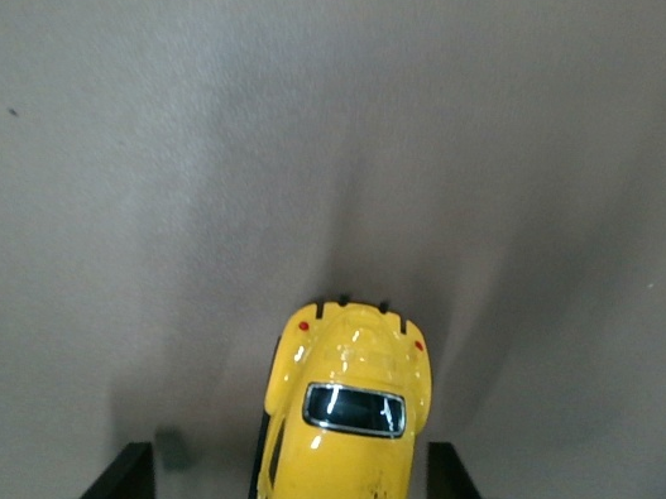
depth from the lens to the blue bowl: no blue bowl in this image
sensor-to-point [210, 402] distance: 14.9 cm
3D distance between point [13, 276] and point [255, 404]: 8.1 cm
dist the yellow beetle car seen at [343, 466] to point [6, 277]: 11.1 cm
